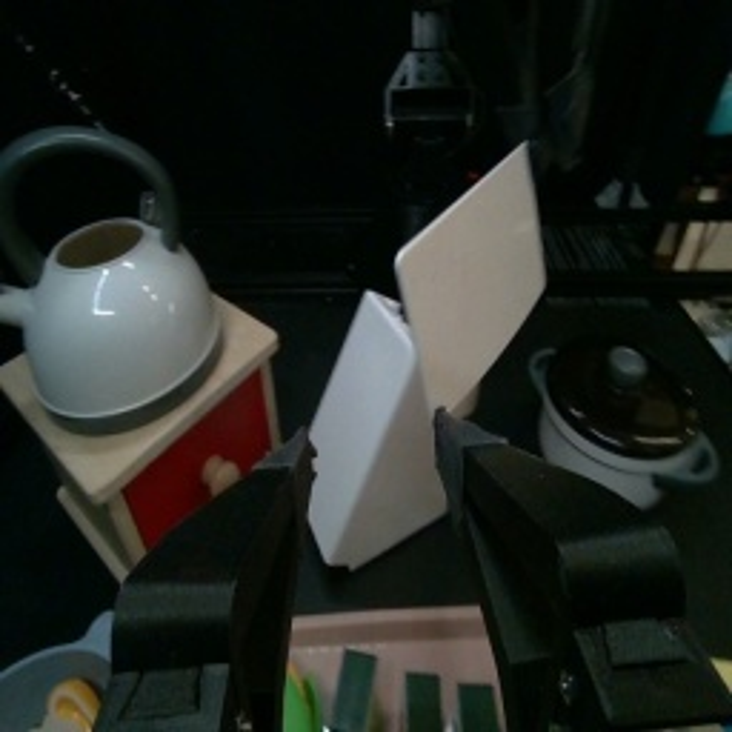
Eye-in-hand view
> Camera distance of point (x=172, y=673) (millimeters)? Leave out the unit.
68
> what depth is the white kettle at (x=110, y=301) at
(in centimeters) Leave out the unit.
26.8
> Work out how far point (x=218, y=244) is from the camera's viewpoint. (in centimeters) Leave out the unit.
68.5
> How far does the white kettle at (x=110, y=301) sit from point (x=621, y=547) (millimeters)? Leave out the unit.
282
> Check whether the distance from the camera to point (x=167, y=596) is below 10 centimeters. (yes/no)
yes
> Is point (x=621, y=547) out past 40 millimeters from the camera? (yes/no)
yes
